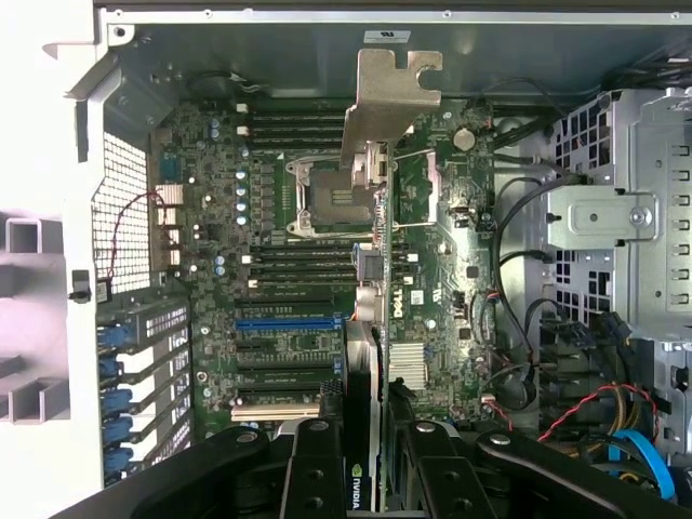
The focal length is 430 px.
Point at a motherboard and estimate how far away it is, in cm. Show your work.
Pixel: (275, 231)
Opposite edges: (169, 271), (488, 258)
Size in the image = √((488 − 169)² + (271 − 258)²) = 319 px
Real size ≈ 29.3 cm
Distance = focal length × real size ÷ size in the image = 430 × 29.3 ÷ 319 = 39.5 cm
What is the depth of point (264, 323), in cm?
39.3
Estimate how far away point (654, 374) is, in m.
0.32
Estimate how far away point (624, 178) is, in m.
0.32
